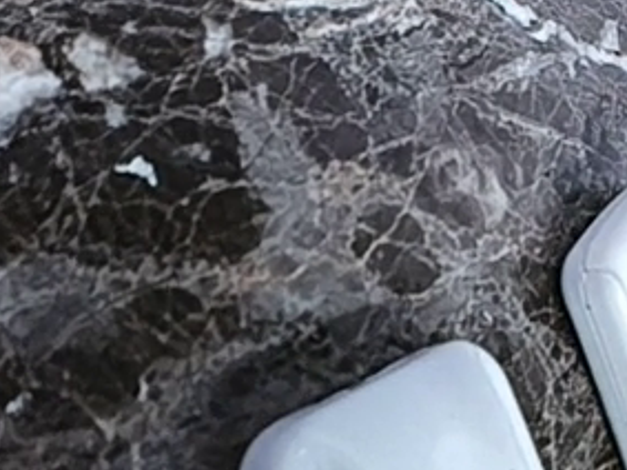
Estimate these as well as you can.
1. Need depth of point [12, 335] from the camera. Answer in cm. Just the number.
9
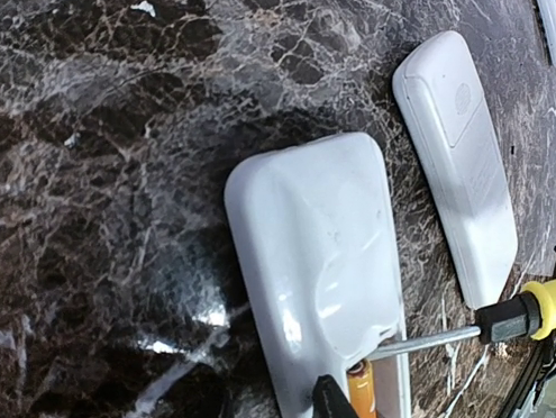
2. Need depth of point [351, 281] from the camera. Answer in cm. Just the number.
10
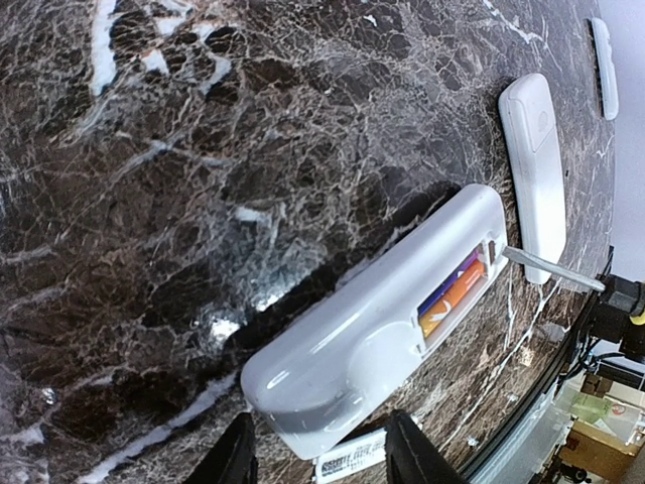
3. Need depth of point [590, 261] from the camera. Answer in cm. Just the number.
37
